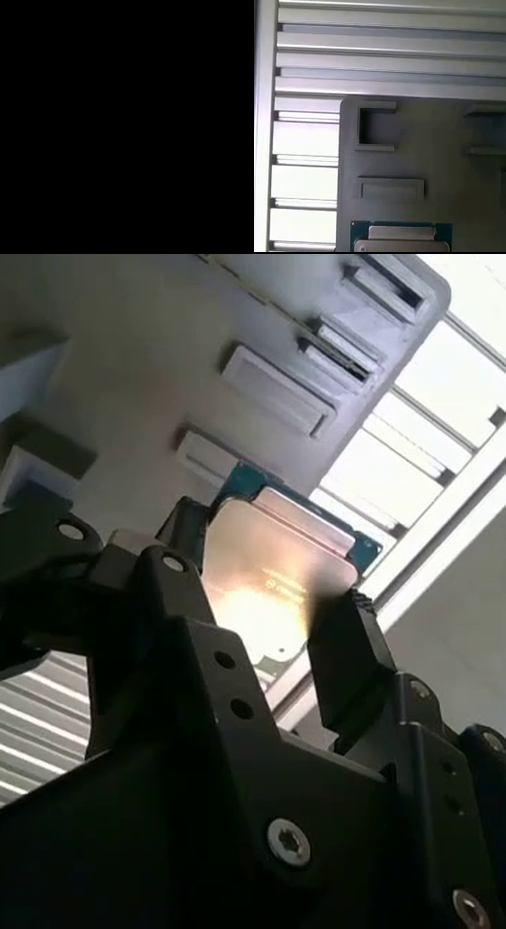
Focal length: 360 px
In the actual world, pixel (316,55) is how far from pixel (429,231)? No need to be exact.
0.22 m
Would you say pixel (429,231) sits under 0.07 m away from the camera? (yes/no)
No
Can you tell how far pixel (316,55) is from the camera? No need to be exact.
0.33 m
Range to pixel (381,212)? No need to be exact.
0.31 m
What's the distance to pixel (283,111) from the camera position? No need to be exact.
0.32 m
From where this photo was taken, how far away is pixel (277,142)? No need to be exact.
0.32 m
